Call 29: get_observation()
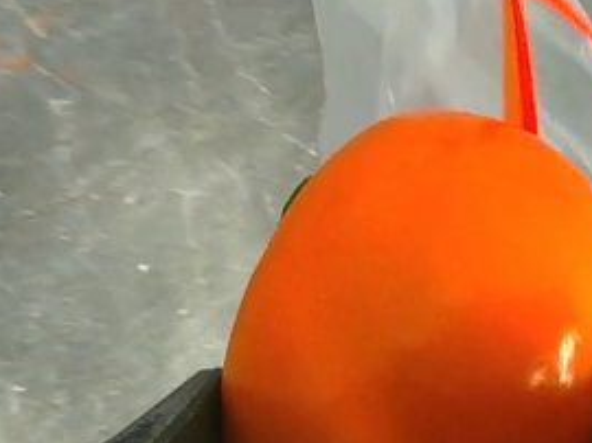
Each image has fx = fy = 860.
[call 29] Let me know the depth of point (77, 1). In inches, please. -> about 12.8 inches
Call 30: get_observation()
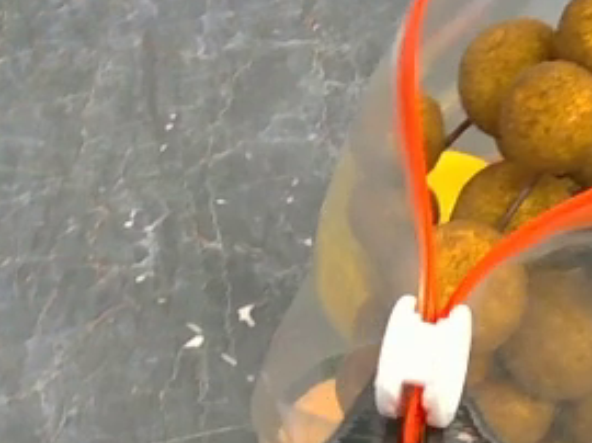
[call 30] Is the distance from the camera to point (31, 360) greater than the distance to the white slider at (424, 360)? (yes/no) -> yes
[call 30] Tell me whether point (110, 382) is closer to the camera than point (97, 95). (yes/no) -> yes
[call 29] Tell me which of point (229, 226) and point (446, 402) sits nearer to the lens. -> point (446, 402)
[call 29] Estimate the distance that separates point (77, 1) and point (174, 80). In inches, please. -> about 1.8 inches
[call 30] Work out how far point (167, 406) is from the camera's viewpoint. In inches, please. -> about 14.2 inches
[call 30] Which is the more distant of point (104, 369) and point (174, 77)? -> point (174, 77)
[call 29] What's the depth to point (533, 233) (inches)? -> about 4.9 inches
